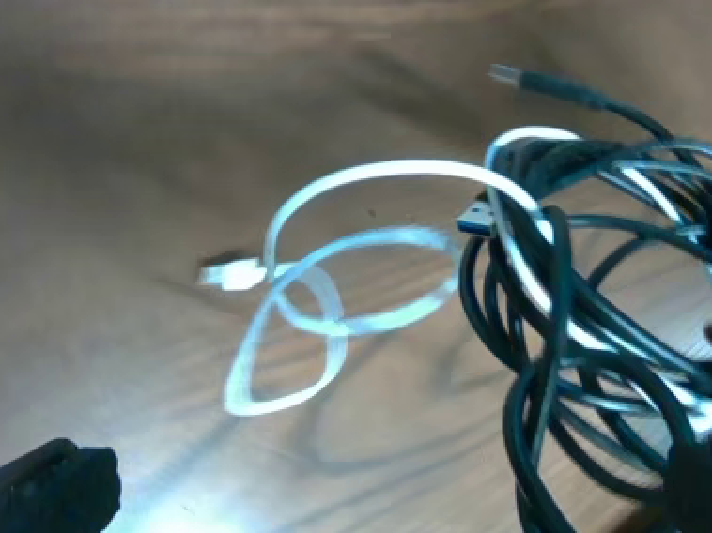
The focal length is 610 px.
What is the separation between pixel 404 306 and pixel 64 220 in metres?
0.192

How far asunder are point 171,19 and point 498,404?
306mm

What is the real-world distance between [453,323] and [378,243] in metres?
0.071

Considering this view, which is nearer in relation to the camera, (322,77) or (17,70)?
(17,70)

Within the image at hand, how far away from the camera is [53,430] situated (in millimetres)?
292

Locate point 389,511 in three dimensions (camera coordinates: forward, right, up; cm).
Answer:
(34.8, 2.0, -13.9)

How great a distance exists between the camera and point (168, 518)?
303mm

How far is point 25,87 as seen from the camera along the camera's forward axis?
12.43 inches

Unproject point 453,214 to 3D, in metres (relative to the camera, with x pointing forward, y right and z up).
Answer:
(0.404, 0.066, 0.035)

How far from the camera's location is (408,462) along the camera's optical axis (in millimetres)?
358

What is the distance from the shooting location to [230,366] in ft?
1.079

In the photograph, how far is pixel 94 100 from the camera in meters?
0.328

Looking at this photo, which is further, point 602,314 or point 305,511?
point 305,511

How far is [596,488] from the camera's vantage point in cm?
40.7

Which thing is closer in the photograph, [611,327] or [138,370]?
[611,327]

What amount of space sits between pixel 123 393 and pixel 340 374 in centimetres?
11.5

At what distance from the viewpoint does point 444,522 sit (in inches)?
14.17

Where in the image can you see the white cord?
[339, 274]
